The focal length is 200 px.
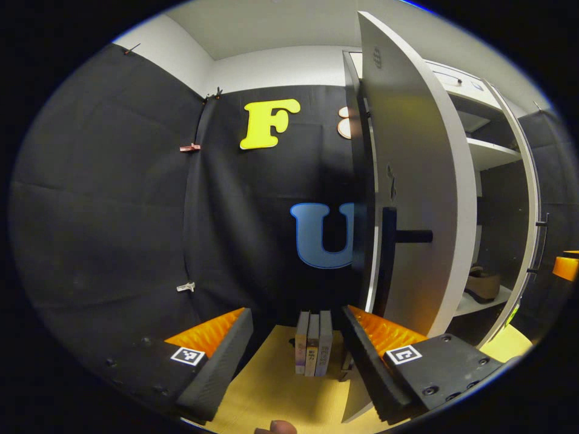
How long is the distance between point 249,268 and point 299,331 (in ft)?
1.490

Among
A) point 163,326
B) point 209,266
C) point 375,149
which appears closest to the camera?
point 375,149

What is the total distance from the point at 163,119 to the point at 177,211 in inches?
19.35

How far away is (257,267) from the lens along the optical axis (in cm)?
85.6

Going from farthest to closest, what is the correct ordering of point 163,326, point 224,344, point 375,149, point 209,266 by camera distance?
point 209,266 → point 163,326 → point 375,149 → point 224,344

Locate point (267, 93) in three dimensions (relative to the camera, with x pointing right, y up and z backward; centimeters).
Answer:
(-12.8, 79.3, -88.3)

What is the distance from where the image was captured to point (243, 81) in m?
0.906

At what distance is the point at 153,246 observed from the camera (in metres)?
0.592

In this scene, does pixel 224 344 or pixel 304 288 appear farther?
pixel 304 288

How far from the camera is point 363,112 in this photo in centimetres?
32.1

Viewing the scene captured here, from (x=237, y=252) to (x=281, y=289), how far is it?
283mm

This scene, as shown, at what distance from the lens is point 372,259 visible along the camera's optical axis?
1.066 feet

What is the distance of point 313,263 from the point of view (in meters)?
0.851

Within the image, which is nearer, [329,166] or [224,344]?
[224,344]

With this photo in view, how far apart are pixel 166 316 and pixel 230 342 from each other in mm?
748

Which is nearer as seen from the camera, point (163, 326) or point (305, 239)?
point (163, 326)

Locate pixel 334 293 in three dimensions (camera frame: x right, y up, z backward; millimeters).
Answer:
(211, -414, -833)

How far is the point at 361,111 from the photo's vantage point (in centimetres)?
32.2

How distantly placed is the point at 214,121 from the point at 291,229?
0.780 metres

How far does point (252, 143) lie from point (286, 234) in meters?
0.526

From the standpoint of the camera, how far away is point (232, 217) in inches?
33.45

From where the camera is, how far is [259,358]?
0.556m

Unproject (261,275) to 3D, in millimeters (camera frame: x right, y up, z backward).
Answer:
(-132, -309, -855)
